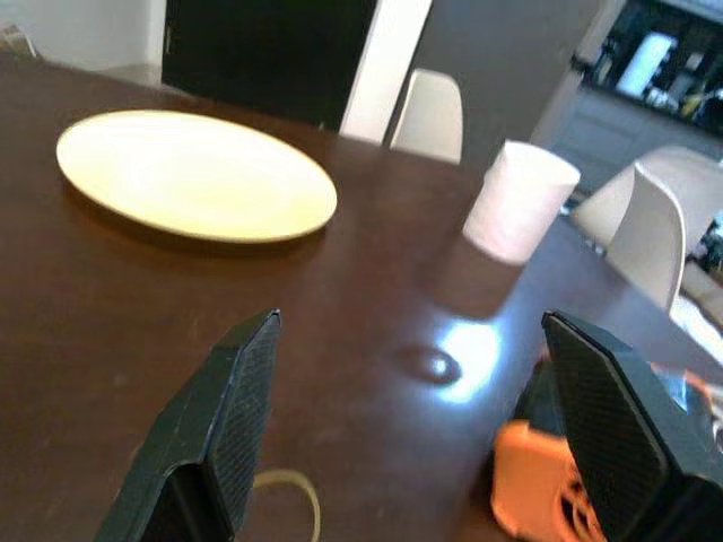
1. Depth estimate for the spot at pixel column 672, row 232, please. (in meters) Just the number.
0.83
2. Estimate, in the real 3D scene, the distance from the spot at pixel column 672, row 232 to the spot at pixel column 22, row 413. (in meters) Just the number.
0.96
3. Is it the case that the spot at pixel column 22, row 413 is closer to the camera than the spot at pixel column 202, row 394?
no
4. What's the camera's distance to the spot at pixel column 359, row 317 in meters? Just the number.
0.30
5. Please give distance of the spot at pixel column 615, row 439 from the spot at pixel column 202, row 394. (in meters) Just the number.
0.07
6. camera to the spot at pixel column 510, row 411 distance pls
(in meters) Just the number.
0.27
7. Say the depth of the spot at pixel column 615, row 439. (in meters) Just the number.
0.08
